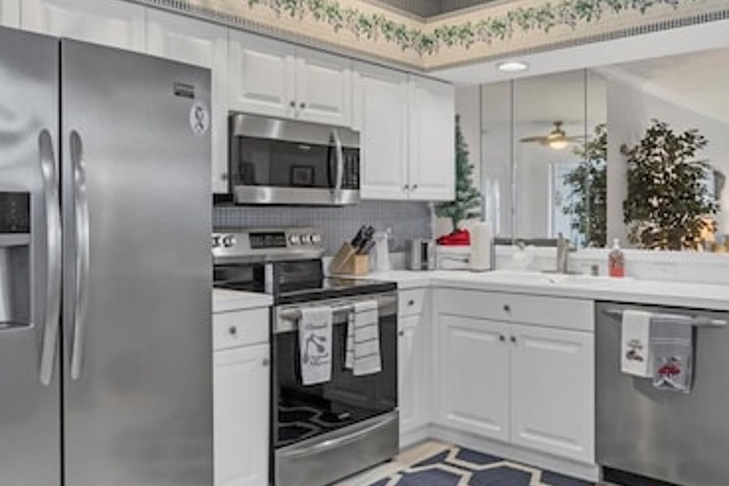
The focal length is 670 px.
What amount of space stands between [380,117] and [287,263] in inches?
37.3

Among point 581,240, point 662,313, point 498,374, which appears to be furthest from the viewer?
point 581,240

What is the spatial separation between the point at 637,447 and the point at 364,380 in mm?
1279

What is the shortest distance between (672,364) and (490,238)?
142cm

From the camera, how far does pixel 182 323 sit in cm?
239

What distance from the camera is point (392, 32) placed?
3691mm

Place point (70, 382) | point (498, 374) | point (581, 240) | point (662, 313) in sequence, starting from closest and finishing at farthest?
1. point (70, 382)
2. point (662, 313)
3. point (498, 374)
4. point (581, 240)

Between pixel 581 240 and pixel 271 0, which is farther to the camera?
pixel 581 240

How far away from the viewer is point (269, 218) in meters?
3.48

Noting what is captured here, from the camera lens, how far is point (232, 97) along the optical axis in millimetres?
2998

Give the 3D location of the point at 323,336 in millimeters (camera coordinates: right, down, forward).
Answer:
(-173, 410, 2989)

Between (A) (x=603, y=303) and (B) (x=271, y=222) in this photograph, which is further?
(B) (x=271, y=222)

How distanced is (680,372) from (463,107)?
7.72 feet

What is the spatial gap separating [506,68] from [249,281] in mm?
1818

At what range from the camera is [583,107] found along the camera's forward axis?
171 inches

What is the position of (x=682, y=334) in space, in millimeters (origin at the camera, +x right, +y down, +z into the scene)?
(1327, 383, 2673)

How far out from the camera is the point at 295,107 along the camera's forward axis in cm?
325

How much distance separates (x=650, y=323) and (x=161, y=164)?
80.3 inches

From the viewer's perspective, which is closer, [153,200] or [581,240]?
[153,200]

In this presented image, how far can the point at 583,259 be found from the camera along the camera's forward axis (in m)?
3.73

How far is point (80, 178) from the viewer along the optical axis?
6.90ft

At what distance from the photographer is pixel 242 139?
300cm

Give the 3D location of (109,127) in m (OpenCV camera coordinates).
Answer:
(-0.79, -0.37, 2.20)
